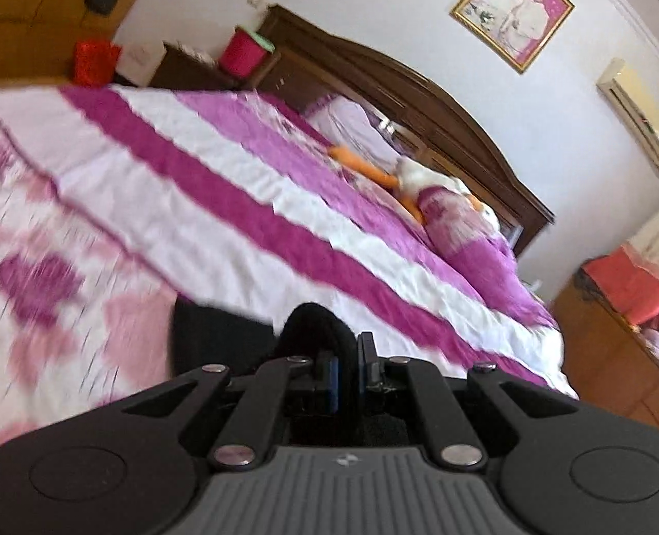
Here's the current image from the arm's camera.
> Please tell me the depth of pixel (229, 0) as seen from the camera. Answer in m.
Around 1.83 m.
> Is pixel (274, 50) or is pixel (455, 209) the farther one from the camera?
My answer is pixel (274, 50).
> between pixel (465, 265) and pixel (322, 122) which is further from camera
Pixel (322, 122) is more distant.
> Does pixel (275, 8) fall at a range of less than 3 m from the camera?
Yes
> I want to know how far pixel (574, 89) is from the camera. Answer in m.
It's about 1.85 m away.
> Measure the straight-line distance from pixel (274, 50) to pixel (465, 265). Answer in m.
Looks like 1.53 m.
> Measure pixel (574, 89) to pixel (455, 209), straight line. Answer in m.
I get 1.52 m.
